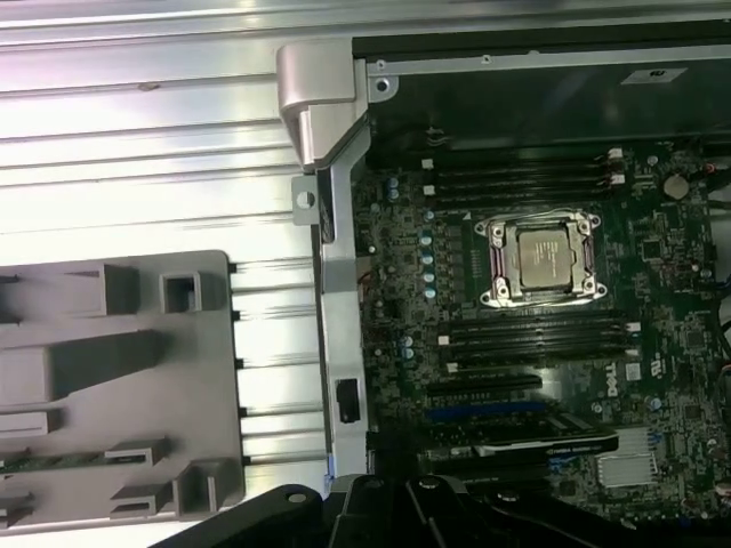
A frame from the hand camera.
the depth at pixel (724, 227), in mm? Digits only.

370

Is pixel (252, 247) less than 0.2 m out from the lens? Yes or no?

No.

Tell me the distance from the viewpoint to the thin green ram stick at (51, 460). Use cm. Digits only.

35.1

